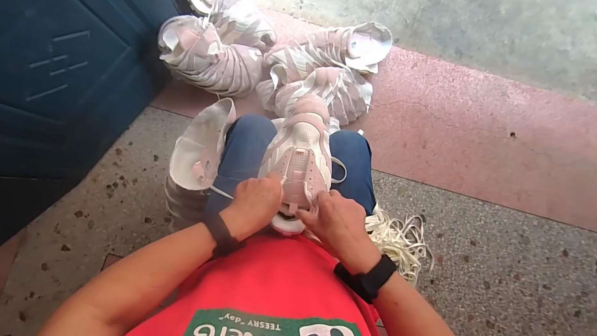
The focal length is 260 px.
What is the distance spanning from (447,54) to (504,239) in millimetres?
812

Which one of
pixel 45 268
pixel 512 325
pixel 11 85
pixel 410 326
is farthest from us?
pixel 512 325

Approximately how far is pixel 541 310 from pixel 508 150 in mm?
658

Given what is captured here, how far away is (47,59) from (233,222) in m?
0.616

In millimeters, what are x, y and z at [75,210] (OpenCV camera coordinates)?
(-796, 153, 912)

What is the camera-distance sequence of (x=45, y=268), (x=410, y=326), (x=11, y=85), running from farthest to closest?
(x=45, y=268) → (x=11, y=85) → (x=410, y=326)

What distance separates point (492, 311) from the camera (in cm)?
100.3

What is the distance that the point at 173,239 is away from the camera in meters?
0.334

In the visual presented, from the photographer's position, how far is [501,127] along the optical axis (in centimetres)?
106.7

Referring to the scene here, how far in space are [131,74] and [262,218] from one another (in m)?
0.709

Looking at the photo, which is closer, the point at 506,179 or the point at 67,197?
the point at 67,197

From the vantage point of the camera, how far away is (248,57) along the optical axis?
2.893 ft

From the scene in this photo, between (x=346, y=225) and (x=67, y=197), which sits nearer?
(x=346, y=225)

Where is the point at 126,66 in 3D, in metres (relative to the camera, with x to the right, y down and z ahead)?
(-0.506, -0.299, 0.752)

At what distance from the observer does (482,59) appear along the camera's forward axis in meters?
1.153

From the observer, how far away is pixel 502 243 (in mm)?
1011

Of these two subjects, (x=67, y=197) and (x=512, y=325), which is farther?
(x=512, y=325)

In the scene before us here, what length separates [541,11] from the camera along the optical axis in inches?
49.17

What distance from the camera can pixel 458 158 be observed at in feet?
3.339

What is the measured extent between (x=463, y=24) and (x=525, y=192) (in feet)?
2.618

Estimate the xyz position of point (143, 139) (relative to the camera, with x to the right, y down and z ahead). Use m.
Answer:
(-0.569, -0.105, 0.935)

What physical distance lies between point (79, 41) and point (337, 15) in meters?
0.903

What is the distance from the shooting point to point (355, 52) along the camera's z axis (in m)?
0.939
